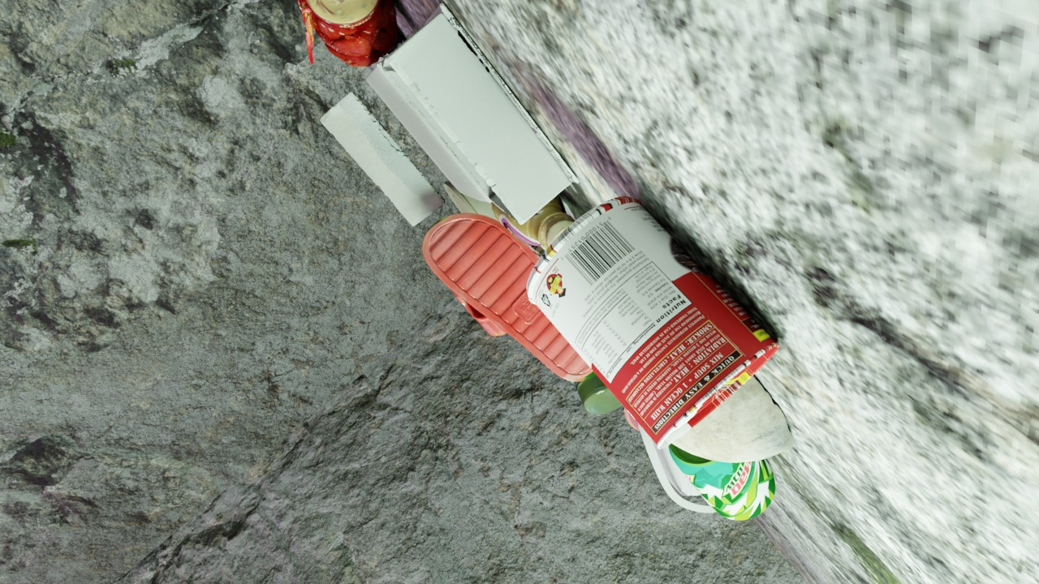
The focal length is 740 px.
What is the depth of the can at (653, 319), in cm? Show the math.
Opposite edges: (560, 234), (724, 400)
True size across the view ~ 13.2 cm
Apparent size = sqrt((724 - 560)**2 + (400 - 234)**2) = 233 px
Depth = focal length * true size / apparent size = 740 * 13.2 / 233 = 41.9 cm
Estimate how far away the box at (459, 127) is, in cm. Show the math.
Opposite edges: (404, 40), (538, 211)
True size across the view ~ 20.6 cm
Apparent size = sqrt((538 - 404)**2 + (211 - 40)**2) = 217 px
Depth = focal length * true size / apparent size = 740 * 20.6 / 217 = 70.2 cm
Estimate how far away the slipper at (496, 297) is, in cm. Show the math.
Opposite edges: (446, 217), (585, 377)
True size across the view ~ 24.4 cm
Apparent size = sqrt((585 - 446)**2 + (377 - 217)**2) = 212 px
Depth = focal length * true size / apparent size = 740 * 24.4 / 212 = 85.2 cm
